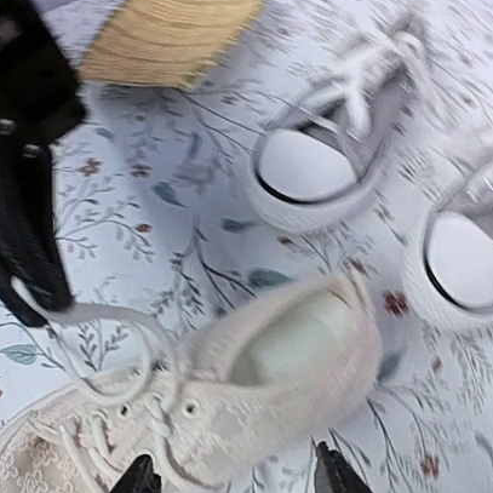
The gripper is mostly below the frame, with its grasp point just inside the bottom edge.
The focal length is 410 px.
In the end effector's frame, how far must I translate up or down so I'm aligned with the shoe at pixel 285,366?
Down: 30 mm.
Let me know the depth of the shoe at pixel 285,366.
176 mm.
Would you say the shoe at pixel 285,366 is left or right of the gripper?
Right.
